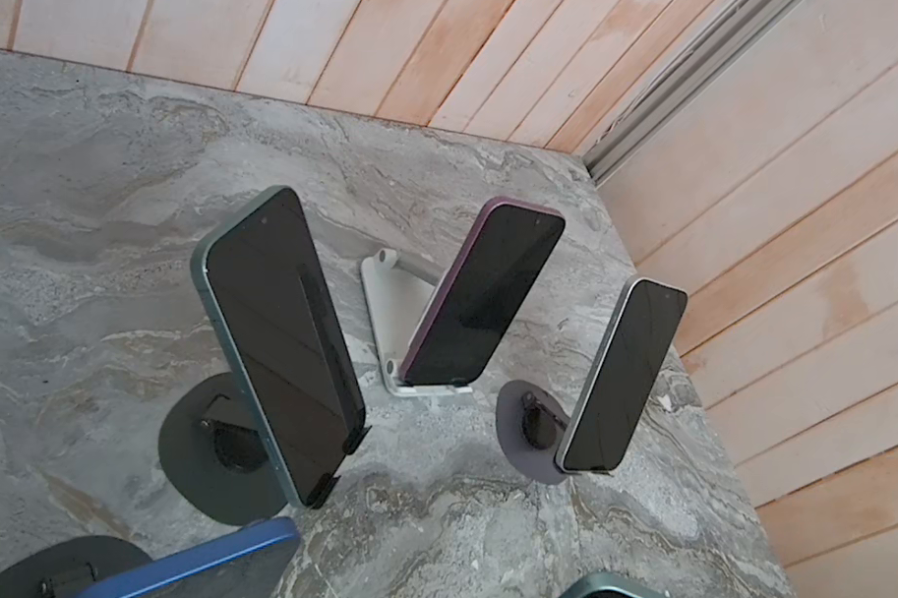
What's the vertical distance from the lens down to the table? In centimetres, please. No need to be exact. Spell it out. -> thirty-eight centimetres
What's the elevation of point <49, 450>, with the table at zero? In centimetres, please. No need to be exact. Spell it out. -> zero centimetres
